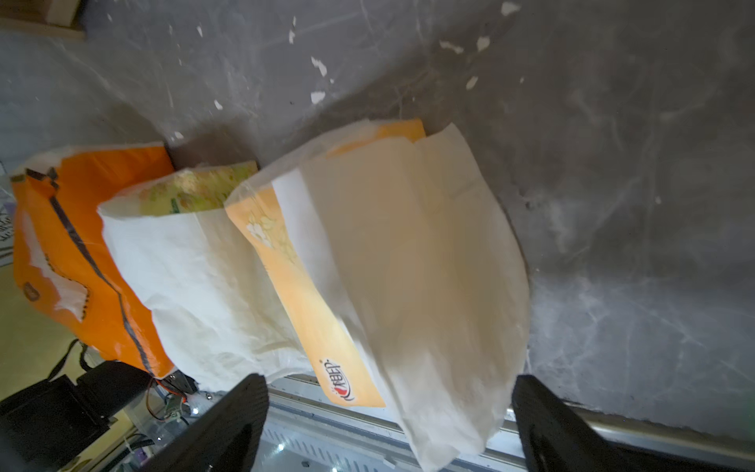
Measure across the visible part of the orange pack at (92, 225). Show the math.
Physical span ≈ 13.6 cm
Edges: (92, 149), (92, 346)
Span in pixels = 346 − 149 = 197 px
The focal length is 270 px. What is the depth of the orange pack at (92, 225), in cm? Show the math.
Distance = focal length × physical span / span in pixels = 270 × 13.6 / 197 = 18.6 cm
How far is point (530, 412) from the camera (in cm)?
8.5
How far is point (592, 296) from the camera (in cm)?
12.7
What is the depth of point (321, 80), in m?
0.144
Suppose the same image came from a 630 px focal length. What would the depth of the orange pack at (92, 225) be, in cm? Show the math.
Distance = focal length × physical span / span in pixels = 630 × 13.6 / 197 = 43.5 cm
